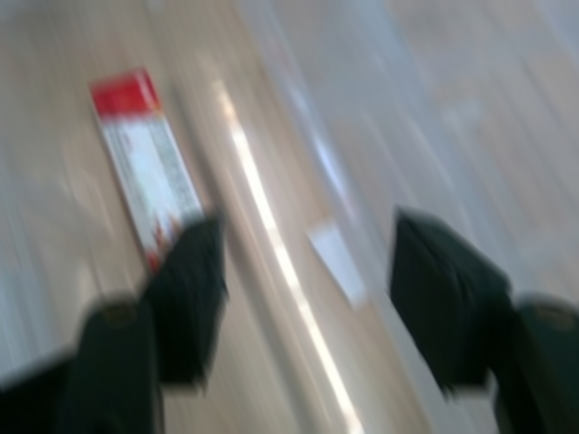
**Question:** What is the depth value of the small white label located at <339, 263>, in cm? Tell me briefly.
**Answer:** Somewhere near 26 cm.

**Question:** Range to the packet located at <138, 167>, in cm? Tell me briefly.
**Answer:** It's roughly 23 cm from the lens.

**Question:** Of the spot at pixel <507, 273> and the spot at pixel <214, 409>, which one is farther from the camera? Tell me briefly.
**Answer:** The spot at pixel <507, 273> sits farther back.

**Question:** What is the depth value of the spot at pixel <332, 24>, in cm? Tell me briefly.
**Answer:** 32 cm or so.

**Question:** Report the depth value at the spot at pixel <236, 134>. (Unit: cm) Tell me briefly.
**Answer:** 28 cm or so.

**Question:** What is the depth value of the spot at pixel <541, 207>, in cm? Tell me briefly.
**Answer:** 30 cm from the camera.

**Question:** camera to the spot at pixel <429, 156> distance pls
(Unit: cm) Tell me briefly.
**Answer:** I'd say 30 cm.

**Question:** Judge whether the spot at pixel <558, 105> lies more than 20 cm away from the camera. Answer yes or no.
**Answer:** Yes

